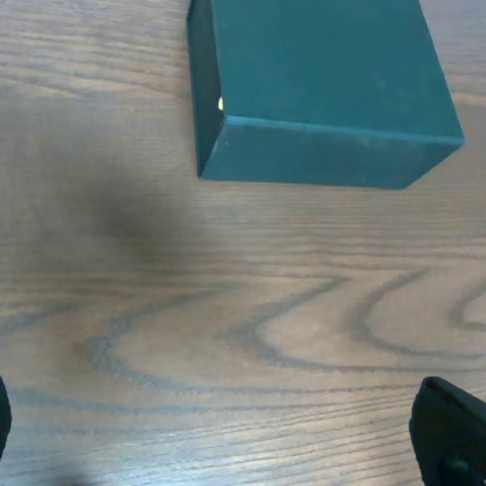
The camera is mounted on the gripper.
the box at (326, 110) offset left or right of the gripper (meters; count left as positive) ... -0.087
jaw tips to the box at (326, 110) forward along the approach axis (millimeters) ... 260
